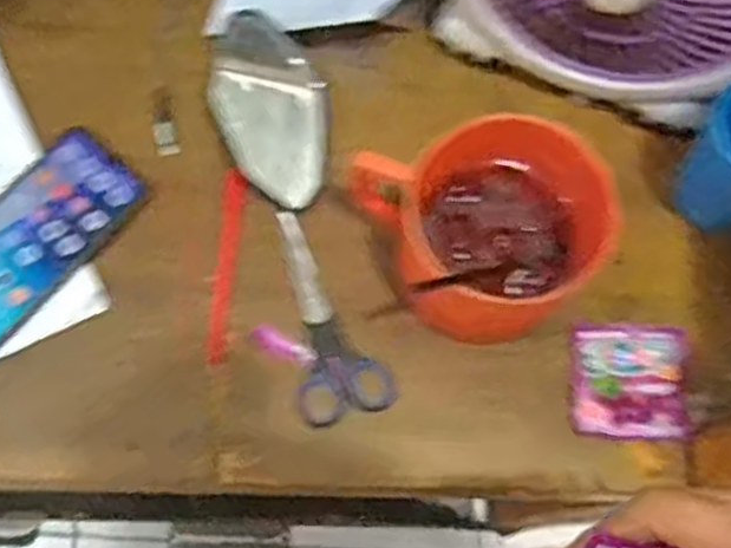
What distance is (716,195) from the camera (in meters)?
0.68

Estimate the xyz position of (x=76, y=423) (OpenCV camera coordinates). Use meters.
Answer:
(-0.198, 0.102, 0.614)

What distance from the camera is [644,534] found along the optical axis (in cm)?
33.0

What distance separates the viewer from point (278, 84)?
64.9cm

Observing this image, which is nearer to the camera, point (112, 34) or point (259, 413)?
point (259, 413)

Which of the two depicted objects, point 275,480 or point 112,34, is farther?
point 112,34

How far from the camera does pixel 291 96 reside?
650mm

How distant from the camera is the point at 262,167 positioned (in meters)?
0.64

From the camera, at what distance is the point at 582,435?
0.63 m

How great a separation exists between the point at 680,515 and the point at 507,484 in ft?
0.99

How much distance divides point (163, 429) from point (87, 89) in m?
0.25

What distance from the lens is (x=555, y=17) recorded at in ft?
2.04

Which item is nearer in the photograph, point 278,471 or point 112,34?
point 278,471

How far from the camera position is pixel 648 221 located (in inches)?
26.46

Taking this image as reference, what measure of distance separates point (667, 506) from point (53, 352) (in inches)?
16.77

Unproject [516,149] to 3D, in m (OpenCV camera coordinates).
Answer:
(0.089, -0.074, 0.582)

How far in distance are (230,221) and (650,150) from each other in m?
0.29

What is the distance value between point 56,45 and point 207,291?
214 millimetres

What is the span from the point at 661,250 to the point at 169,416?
35.7 cm

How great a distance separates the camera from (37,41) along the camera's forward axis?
66.9cm

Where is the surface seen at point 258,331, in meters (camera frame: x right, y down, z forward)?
(-0.073, 0.039, 0.624)
